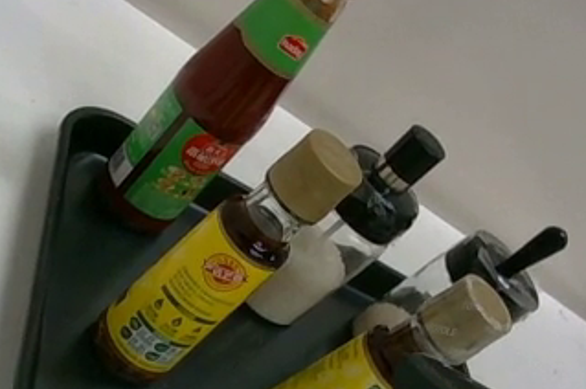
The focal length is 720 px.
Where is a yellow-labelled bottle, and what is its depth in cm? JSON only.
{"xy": [232, 252], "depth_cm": 29.2}
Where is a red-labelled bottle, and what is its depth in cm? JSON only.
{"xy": [221, 98], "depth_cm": 35.7}
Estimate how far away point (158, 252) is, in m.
0.425
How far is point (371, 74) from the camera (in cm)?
65.6
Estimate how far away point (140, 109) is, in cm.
50.0
